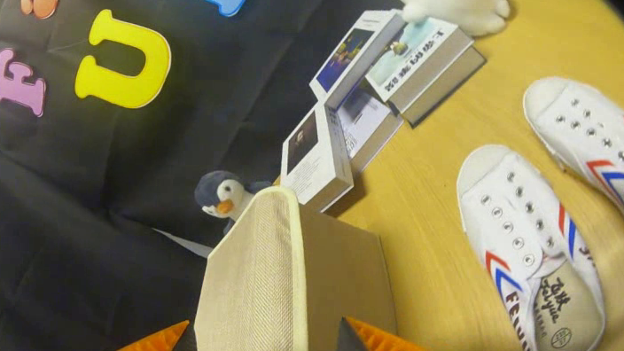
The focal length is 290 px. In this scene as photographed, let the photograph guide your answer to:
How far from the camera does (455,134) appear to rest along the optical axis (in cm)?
33.9

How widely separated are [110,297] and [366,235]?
0.867 metres

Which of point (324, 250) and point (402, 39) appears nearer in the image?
point (324, 250)

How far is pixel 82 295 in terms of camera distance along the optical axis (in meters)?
0.623

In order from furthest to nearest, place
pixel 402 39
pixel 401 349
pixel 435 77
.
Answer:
pixel 402 39 → pixel 435 77 → pixel 401 349

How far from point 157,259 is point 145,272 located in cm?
8.3

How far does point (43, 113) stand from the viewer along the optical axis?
2.224ft

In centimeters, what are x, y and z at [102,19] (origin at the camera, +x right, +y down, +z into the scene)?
(-55.3, -55.2, 55.0)

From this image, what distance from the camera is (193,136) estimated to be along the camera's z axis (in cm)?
84.4

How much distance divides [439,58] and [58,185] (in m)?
1.301

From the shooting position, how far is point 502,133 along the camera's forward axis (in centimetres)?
27.4

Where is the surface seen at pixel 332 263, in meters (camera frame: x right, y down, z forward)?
(0.021, 0.091, 0.254)

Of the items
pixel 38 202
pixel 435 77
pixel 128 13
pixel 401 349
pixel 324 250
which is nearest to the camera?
pixel 401 349

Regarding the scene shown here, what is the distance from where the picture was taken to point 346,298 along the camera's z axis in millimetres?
236

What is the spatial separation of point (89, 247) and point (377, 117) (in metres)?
0.993

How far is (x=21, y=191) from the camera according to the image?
677mm

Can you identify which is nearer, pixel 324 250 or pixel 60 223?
pixel 324 250

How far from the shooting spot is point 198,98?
769mm

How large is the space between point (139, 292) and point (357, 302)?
2.889 feet

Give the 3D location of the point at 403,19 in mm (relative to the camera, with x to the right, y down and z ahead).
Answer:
(165, -303, 408)

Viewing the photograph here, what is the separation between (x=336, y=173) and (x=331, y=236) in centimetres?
15.7

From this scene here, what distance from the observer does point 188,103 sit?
774 millimetres

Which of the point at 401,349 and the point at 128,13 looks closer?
the point at 401,349
